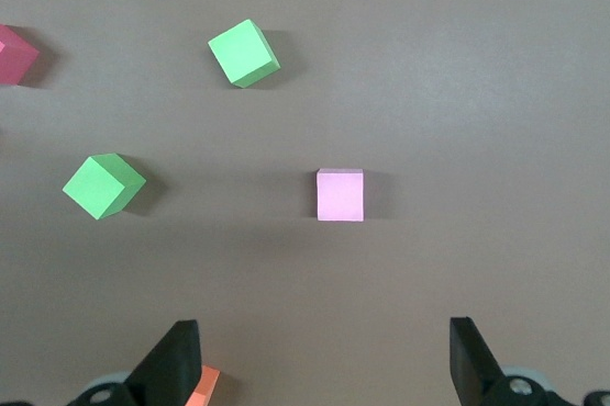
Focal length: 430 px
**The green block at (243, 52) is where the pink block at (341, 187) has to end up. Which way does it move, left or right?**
left

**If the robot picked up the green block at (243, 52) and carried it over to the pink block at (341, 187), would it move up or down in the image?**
down

